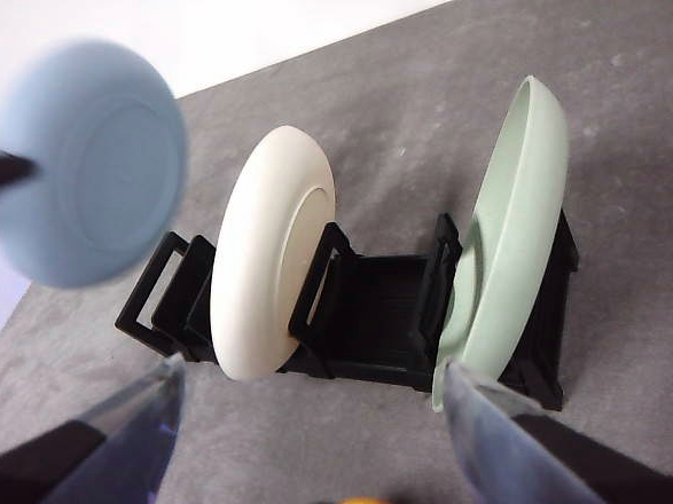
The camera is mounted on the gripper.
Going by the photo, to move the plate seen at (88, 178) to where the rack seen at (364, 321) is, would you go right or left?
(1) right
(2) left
1

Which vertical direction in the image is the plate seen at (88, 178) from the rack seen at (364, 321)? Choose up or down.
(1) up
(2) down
1

